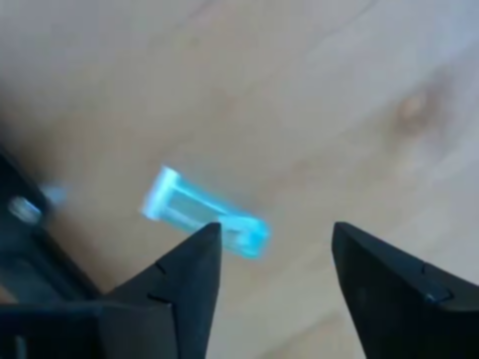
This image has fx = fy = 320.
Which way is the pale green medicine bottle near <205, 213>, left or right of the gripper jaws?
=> From what I can see, left.
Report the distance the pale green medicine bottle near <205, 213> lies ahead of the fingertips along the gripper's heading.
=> 0.071m.
